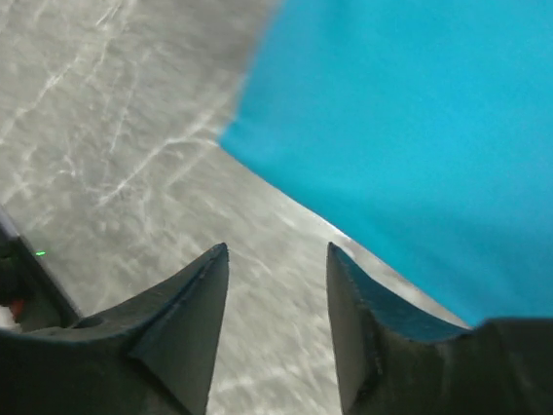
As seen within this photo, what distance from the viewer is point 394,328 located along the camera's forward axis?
0.07 m

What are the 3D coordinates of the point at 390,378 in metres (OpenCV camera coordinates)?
(0.017, 0.025, 0.056)

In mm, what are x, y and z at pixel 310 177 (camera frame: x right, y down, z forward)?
(21, -18, 237)

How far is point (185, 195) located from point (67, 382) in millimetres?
271

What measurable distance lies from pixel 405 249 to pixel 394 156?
2.11 inches

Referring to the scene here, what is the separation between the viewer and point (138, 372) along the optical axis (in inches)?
2.61

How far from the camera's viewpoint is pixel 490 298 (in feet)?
0.65

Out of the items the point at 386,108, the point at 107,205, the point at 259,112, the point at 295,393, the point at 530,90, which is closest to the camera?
the point at 530,90

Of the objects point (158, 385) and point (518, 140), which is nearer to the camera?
point (158, 385)

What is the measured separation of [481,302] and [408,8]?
6.33 inches

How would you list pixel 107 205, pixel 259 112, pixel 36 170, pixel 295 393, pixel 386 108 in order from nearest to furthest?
pixel 386 108, pixel 259 112, pixel 295 393, pixel 107 205, pixel 36 170

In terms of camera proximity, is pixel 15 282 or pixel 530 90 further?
pixel 15 282

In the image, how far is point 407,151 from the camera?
0.660 feet

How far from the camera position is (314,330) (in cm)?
27.2

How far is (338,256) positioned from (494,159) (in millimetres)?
109

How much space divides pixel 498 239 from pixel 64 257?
1.309ft

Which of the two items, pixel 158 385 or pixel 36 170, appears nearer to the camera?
pixel 158 385

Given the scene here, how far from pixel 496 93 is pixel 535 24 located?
0.03 metres

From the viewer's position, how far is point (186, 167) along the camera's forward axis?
312 millimetres

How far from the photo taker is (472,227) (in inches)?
7.53

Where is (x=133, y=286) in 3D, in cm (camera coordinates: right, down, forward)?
(-13.2, 7.4, 35.8)

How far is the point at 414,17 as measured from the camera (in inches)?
7.67

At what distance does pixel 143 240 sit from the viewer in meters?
0.34
